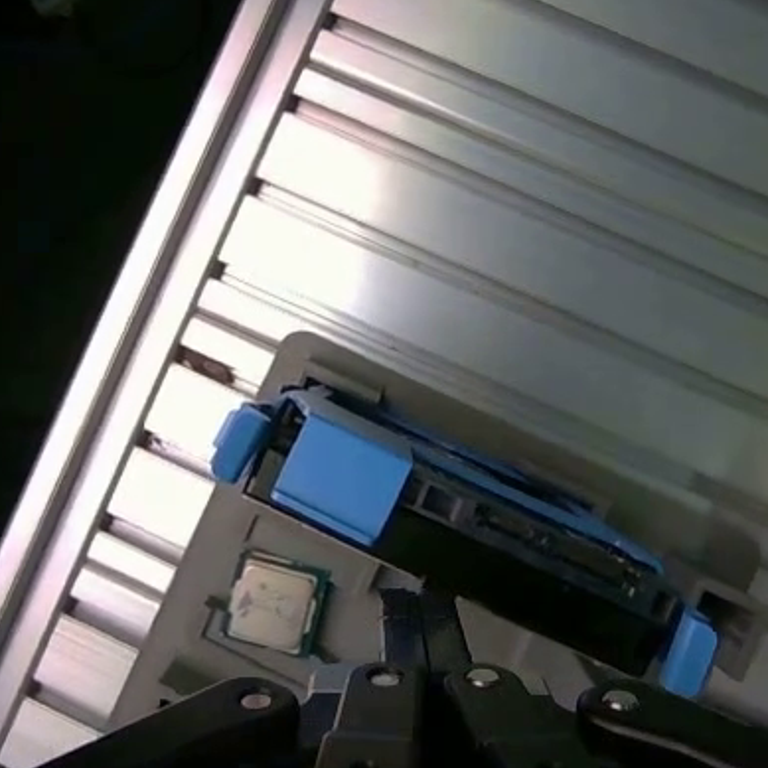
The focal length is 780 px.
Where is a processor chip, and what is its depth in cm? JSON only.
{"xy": [275, 605], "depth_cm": 31.1}
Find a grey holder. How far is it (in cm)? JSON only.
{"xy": [190, 632], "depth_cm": 32.0}
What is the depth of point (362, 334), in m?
0.34
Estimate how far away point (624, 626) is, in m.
0.17
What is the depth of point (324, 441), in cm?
17.5
